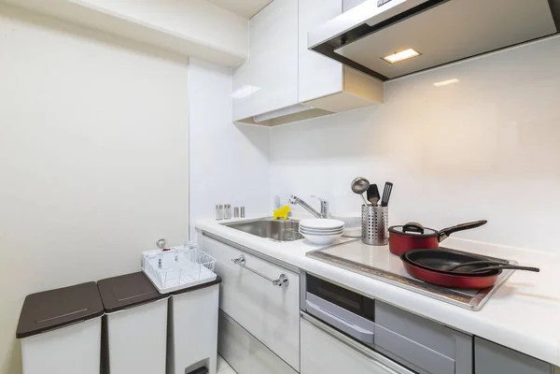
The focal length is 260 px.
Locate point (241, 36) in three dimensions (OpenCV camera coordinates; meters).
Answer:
(-0.26, -1.02, 1.78)

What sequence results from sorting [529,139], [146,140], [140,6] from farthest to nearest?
[146,140]
[140,6]
[529,139]

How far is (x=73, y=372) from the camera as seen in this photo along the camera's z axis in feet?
3.58

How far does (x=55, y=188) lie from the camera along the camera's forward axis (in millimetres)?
1363

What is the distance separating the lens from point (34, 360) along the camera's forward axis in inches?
40.0

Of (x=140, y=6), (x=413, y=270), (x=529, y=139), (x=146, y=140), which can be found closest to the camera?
(x=413, y=270)

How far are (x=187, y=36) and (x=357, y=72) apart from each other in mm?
1020

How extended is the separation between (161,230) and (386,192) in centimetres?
138

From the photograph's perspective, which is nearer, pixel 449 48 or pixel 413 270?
pixel 413 270

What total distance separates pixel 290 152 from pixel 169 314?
130cm

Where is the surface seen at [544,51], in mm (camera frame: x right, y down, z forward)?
(956, -487, 944)

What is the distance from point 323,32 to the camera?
38.3 inches

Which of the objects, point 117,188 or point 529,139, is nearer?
point 529,139

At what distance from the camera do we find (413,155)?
1.30 m

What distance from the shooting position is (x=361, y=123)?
153 cm

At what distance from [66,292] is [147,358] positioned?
0.53 metres

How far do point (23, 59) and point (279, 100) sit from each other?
4.23ft

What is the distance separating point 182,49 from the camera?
168 cm

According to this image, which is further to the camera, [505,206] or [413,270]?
[505,206]

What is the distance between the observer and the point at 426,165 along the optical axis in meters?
1.26

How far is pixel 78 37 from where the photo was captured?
142 centimetres

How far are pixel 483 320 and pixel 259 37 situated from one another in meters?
1.80

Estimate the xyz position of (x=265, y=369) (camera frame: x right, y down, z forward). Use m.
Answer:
(-0.07, 0.88, 1.27)
